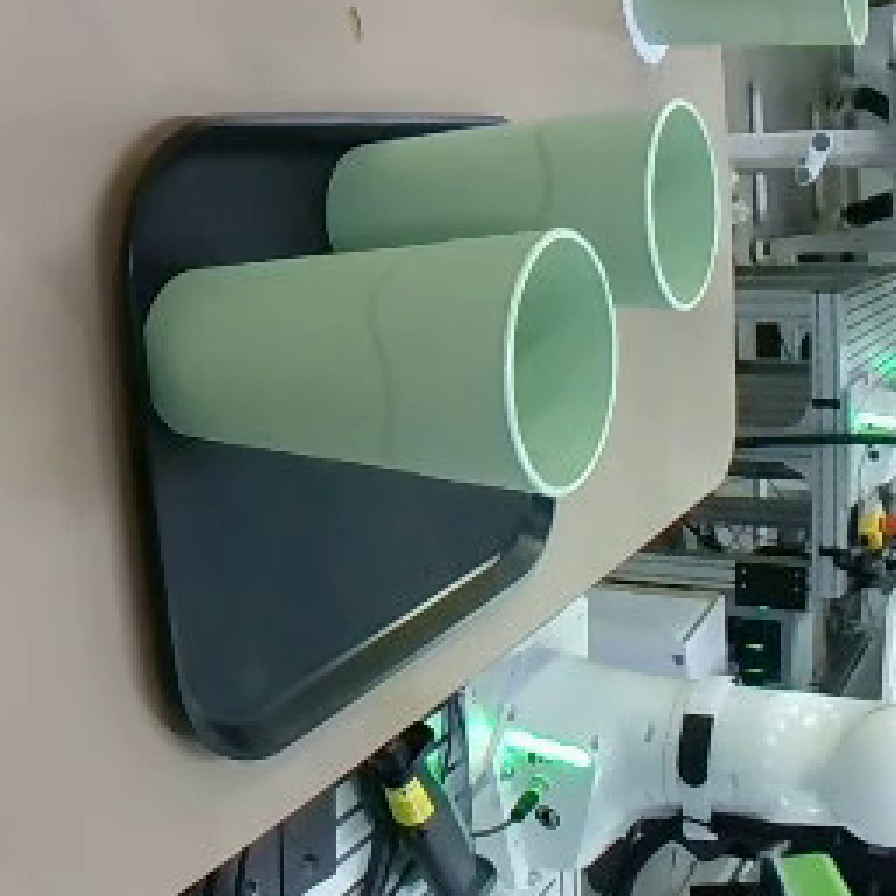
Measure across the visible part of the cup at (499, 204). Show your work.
True size ~ 17.1 cm
Endpoints: (327, 204), (719, 204)
Size in pixels = 719 - 327 = 392 px
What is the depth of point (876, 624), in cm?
265.8
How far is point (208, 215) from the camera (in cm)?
48.9
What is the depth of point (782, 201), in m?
3.483
